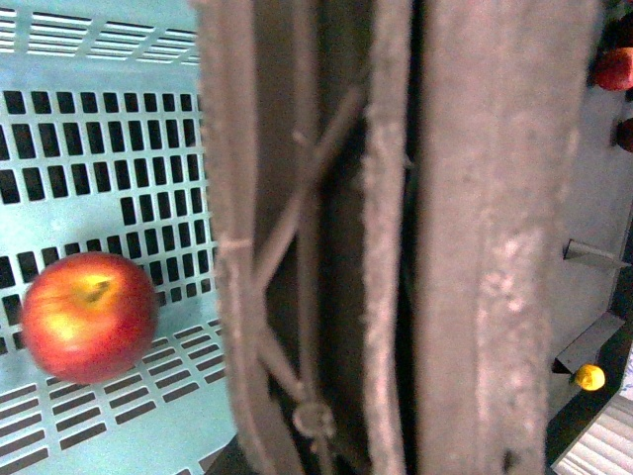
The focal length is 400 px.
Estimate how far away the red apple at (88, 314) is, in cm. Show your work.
True size ≈ 8.1 cm
Edge pixels: (81, 254), (97, 382)
Size in pixels = √((97 - 81)² + (382 - 254)²) = 129 px
Distance = focal length × true size / size in pixels = 400 × 8.1 / 129 = 25.1 cm
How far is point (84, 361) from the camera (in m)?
0.234
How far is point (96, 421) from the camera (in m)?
0.226
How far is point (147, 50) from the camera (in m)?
0.248
